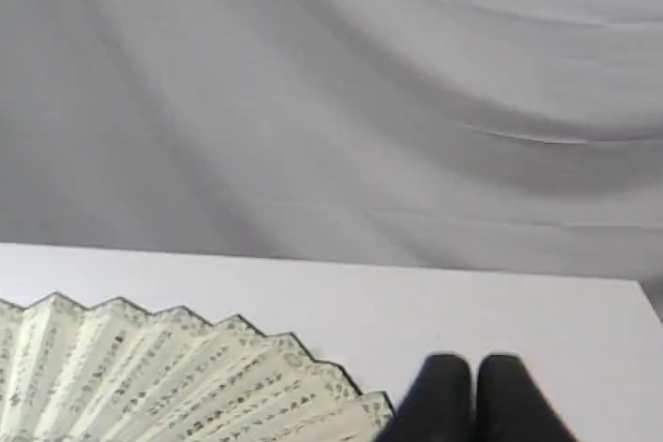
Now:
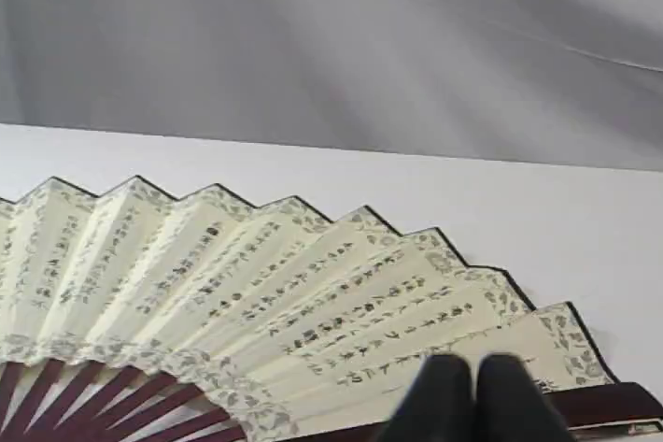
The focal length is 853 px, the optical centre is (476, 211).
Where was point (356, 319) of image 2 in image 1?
[231, 410]
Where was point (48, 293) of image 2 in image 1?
[0, 398]
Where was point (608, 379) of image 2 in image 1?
out of view
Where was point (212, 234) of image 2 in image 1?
[119, 341]
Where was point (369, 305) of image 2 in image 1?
[240, 398]
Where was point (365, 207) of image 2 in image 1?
[237, 316]
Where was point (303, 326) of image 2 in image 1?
[193, 418]
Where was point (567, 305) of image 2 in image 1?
[381, 393]
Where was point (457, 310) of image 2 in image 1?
[304, 399]
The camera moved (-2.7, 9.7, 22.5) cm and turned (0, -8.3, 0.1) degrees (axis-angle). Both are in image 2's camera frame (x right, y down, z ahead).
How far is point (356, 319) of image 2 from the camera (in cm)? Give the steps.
Match in image 1: (231, 410)
Lens distortion: small
With the camera's turn undone = (231, 410) rotated by (0, 8.3, -0.1) degrees = (361, 404)
Shift in y = 404 - 319 = 85 px
Pixels from centre = 404 - 211 = 193 px
Depth = (focal length · move down - pixels from centre · move ahead) / shift = (853 · 9.7 - 193 · 22.5) / 85 = (8274.1 - 4342.5) / 85 = 3931.6 / 85 = 46.3 cm
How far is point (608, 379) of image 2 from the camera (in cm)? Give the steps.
Match in image 1: out of view, so can't triangulate
Estimated depth ≈ 45.0 cm
